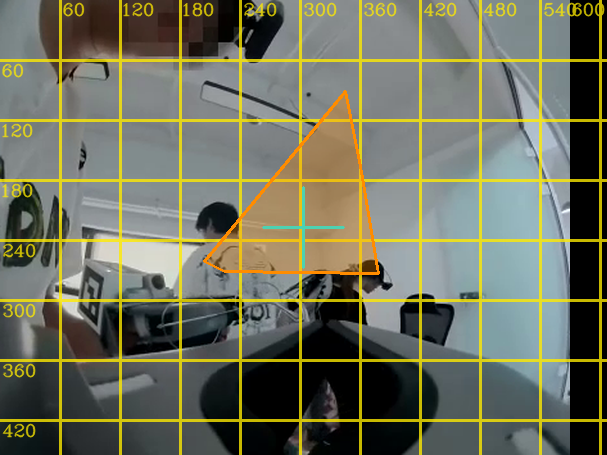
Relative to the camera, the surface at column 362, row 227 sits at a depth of 8.5 feet.
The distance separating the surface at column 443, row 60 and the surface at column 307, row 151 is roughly 8.0 feet.
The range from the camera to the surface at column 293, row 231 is 11.3 feet.
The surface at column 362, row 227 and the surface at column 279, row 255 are 5.0 feet apart.
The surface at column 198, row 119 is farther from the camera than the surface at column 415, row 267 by 3.4 feet.
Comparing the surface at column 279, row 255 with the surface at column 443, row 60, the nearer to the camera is the surface at column 443, row 60.
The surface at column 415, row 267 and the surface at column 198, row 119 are 11.8 feet apart.
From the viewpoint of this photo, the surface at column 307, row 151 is 10.7 feet away.
